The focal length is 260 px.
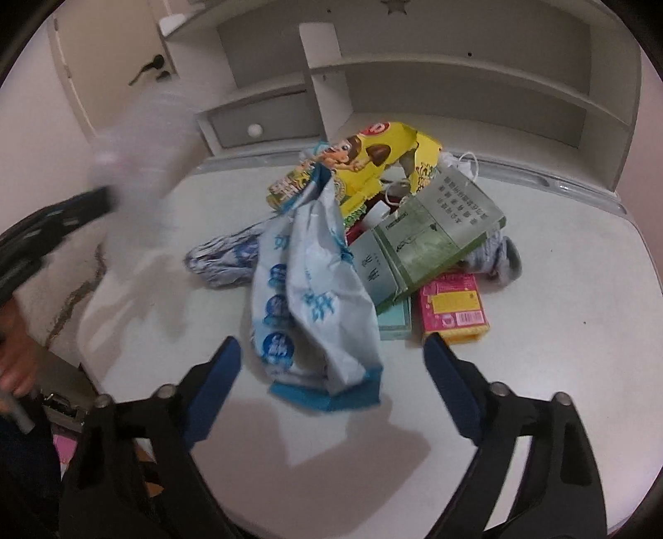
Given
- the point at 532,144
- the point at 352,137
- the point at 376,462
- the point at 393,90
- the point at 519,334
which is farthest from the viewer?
the point at 393,90

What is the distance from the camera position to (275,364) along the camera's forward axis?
0.445ft

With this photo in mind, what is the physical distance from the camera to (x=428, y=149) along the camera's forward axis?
18.3cm

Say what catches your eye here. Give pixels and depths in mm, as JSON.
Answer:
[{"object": "blue-and-white wrapper", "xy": [314, 299], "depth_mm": 130}, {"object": "pink carton", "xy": [453, 307], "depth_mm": 149}, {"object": "yellow snack bag", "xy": [364, 161], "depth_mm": 204}, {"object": "green box", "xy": [431, 236], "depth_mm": 149}]

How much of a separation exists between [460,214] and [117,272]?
43.7 cm

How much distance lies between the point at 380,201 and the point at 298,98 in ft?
0.818

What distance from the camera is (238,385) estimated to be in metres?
0.162

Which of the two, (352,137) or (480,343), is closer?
(480,343)

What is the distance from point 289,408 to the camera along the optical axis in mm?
147

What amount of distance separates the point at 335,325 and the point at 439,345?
2.09 inches

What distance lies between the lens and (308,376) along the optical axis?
0.134 metres

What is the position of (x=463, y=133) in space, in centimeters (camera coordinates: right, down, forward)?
(20.3, -21.7, 31.9)

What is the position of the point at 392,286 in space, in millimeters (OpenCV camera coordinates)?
(36, 9, 152)

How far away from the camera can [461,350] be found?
0.482ft

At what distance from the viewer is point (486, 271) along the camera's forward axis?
0.514ft

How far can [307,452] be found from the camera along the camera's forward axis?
12.7cm

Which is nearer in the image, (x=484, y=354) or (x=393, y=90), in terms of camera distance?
(x=484, y=354)

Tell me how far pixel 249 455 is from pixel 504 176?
371 millimetres
